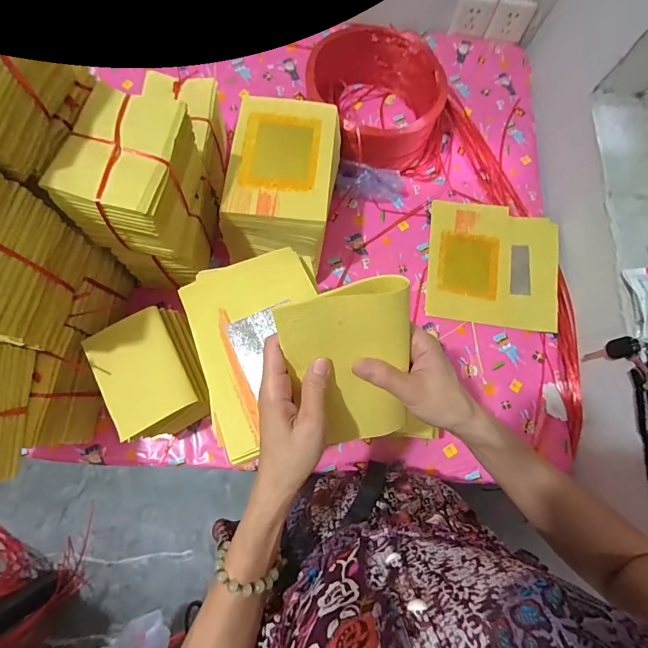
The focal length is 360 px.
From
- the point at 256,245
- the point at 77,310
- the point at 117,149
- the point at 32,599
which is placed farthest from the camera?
the point at 32,599

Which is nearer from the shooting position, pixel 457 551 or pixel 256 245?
pixel 457 551

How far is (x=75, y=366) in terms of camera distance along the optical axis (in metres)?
0.529

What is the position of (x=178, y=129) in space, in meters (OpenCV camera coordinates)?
(-0.181, -0.242, 0.451)

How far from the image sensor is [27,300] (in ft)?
1.422

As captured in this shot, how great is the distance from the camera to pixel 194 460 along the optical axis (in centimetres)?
59.8

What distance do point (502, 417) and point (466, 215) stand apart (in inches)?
15.94

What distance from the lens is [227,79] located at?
0.801 metres

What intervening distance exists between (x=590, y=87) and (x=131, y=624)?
4.928 ft

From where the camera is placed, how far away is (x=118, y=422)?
1.639ft

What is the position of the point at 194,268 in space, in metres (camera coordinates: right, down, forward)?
(-0.210, -0.090, 0.585)

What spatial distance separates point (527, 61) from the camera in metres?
0.887

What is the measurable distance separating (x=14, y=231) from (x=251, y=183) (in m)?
0.302

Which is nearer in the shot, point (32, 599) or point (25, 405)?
point (25, 405)

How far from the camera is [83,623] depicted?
1140mm

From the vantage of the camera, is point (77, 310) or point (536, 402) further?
point (536, 402)

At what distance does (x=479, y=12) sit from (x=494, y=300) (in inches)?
27.41

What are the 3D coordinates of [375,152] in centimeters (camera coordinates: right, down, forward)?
(10.3, -34.3, 72.4)

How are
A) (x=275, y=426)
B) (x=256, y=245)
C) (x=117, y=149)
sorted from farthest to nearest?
(x=256, y=245)
(x=117, y=149)
(x=275, y=426)

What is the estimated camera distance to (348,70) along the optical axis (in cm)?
74.0

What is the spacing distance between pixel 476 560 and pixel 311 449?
0.145m

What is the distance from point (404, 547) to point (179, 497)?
1.191 meters

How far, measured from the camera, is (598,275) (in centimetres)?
62.4
